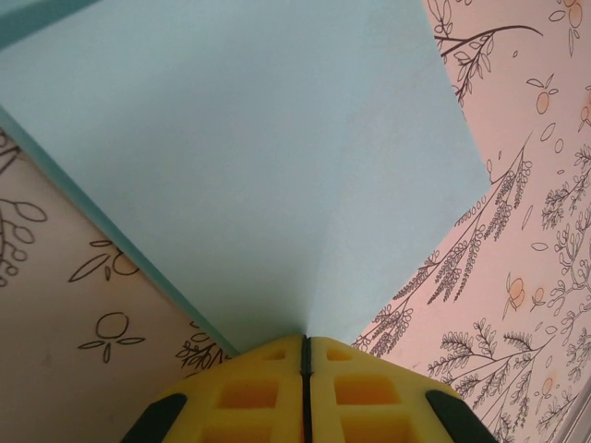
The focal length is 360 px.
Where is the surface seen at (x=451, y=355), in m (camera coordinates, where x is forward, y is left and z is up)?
(0.130, -0.056, -0.049)

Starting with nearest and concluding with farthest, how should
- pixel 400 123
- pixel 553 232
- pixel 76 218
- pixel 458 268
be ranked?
1. pixel 76 218
2. pixel 400 123
3. pixel 458 268
4. pixel 553 232

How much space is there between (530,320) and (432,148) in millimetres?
102

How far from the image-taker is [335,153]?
0.298 feet

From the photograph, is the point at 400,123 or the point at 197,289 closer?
the point at 197,289

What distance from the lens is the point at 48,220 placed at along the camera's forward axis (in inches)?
2.46

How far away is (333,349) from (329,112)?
5.6 centimetres

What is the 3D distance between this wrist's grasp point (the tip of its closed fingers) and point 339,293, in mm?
18

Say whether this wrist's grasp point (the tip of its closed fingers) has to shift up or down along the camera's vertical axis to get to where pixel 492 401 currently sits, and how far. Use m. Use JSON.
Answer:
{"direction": "down", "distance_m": 0.041}

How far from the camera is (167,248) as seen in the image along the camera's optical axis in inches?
2.86

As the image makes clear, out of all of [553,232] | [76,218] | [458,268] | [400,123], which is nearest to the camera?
[76,218]

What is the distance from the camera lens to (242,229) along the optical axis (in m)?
0.080

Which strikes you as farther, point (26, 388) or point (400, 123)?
point (400, 123)

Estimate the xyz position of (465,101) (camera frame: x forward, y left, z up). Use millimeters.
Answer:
(113, -53, 38)

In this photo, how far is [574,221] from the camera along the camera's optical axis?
0.164m

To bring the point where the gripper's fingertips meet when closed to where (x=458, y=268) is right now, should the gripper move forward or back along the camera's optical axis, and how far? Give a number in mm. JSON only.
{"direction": "forward", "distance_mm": 30}

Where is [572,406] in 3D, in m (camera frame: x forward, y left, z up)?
(0.196, -0.151, -0.101)

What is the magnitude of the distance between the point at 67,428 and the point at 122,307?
25mm

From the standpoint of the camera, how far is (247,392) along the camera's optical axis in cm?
7.2

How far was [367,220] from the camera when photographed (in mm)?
100

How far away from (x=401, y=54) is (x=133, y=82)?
69mm

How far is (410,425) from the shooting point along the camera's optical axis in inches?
2.22

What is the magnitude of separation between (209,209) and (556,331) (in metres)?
0.181

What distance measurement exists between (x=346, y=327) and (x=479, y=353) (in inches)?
2.86

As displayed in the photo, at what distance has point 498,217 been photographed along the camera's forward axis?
13.2 centimetres

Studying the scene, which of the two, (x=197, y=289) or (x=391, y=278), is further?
(x=391, y=278)

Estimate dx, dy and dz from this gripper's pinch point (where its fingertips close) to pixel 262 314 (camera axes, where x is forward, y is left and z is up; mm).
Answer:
(-7, 10, 12)
